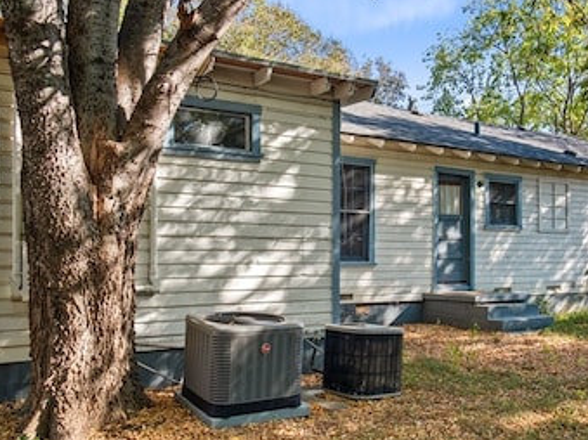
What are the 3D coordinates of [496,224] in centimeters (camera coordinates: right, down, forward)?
(380, 8, 1071)

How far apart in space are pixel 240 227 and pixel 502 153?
584cm

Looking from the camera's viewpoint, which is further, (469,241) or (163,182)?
(469,241)

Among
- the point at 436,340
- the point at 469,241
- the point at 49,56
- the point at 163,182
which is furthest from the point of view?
the point at 469,241

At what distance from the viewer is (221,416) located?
4618 millimetres

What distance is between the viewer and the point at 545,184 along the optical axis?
11.4 metres

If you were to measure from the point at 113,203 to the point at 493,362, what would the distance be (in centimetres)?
469

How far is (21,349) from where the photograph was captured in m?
5.43

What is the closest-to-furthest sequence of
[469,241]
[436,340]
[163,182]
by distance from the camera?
1. [163,182]
2. [436,340]
3. [469,241]

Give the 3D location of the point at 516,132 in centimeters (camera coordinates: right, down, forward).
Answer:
(544, -215, 1390)

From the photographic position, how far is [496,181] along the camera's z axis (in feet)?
34.9

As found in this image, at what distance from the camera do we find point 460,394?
5.44 m

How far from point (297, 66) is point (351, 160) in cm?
290

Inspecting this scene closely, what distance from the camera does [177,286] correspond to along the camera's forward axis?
6134 millimetres

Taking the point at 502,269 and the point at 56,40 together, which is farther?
the point at 502,269

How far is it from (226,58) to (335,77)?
1.26m

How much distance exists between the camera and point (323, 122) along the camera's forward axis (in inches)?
274

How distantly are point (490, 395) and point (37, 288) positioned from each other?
12.7 feet

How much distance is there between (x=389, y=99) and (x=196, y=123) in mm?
25159

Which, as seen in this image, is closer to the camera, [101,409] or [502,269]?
[101,409]

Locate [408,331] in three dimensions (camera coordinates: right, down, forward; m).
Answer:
(1.75, 1.69, 8.90)

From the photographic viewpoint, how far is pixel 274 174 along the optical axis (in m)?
6.67

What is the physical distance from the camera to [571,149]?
13.0m
